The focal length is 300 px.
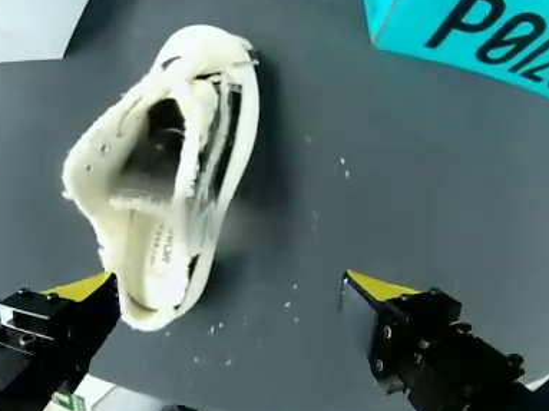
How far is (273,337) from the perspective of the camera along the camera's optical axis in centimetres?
25.9

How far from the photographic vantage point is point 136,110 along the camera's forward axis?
189 millimetres

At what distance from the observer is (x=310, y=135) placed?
266 millimetres

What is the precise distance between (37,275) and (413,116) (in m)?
0.435

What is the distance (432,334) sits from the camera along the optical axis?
2.84 inches

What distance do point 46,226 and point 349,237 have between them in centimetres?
31.1

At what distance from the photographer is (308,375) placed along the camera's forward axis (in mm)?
258

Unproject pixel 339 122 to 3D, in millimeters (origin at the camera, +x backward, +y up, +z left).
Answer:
(-266, 74, -60)

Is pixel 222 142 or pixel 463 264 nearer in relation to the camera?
pixel 222 142

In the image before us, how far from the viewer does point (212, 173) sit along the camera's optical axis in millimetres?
213

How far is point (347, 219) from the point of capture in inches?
10.35

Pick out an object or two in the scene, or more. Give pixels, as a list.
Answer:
- shoe [166, 169]

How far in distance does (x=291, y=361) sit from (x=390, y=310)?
0.679 feet

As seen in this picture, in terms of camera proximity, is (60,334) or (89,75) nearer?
(60,334)

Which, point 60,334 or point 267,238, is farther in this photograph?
point 267,238

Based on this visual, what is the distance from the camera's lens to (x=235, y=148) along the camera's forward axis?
0.233 meters

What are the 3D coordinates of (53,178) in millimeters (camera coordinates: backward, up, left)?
(-264, 24, 237)

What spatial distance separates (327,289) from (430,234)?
0.111 meters
